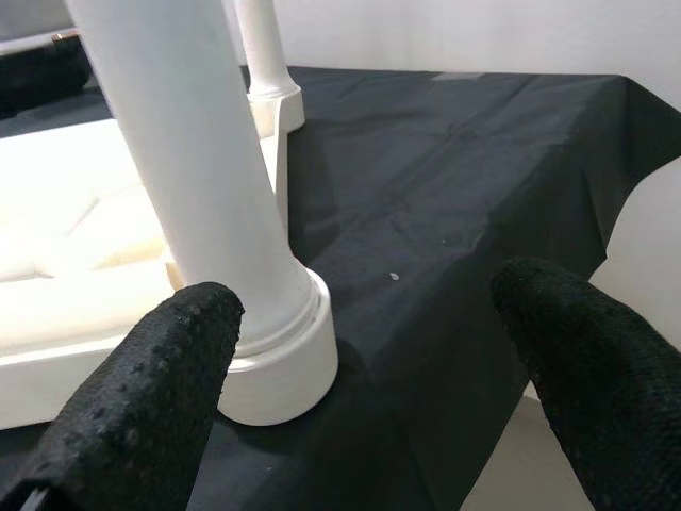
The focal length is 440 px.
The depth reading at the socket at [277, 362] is 157 millimetres.
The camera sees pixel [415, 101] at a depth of 483 millimetres.
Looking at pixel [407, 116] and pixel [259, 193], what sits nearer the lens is pixel [259, 193].
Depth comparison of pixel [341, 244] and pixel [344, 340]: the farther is pixel [341, 244].
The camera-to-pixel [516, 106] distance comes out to 425 millimetres.
